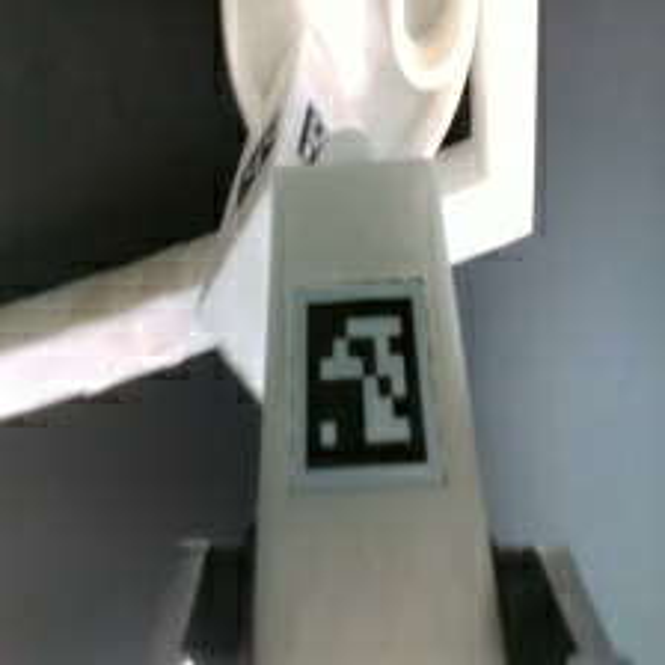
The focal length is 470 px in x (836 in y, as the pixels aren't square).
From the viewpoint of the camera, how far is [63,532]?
30.0 centimetres

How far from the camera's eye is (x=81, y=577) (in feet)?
1.03

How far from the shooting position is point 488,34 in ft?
0.62

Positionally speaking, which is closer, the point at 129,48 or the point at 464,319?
the point at 129,48

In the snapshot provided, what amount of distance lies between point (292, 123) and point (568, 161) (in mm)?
151

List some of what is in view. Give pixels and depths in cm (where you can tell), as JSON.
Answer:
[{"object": "white leg block", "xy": [369, 357]}, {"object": "white rail", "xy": [120, 322], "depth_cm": 22.1}]

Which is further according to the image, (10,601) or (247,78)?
(10,601)

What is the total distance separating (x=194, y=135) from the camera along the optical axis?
226 millimetres

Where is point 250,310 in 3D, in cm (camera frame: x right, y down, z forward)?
(-2.8, -0.3, 15.4)

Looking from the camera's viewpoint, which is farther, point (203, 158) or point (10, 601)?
point (10, 601)

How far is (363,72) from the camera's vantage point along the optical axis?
21.3 centimetres

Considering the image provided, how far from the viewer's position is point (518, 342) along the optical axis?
10.59 inches

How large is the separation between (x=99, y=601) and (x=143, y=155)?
7.49 inches

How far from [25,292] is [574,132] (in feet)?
0.93

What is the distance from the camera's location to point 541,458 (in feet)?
0.97

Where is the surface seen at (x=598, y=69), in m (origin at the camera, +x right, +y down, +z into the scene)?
(0.124, -0.069, 0.223)

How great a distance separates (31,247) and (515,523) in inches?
11.80

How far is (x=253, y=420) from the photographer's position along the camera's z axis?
0.28m
